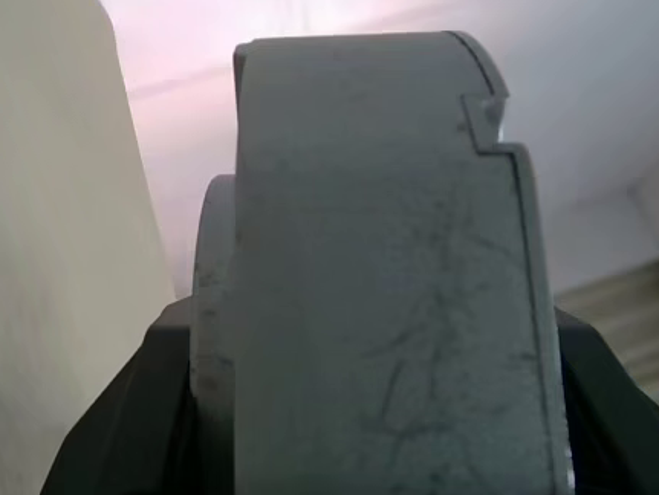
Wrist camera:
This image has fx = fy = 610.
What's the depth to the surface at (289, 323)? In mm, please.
60 mm or so.
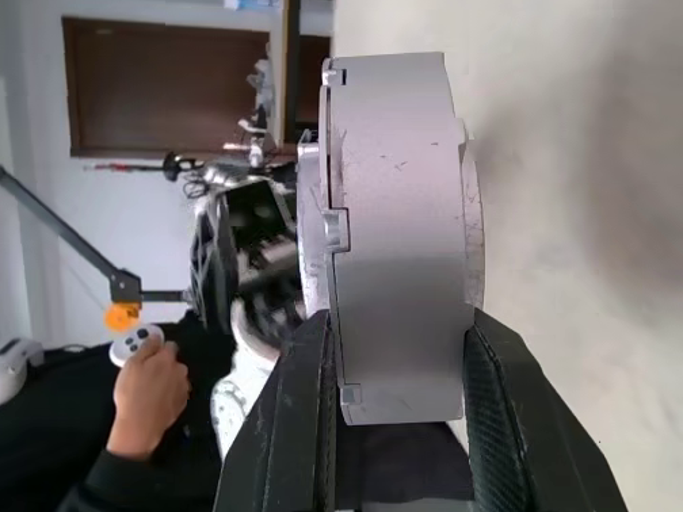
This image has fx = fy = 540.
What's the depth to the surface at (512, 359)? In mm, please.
80 mm or so.
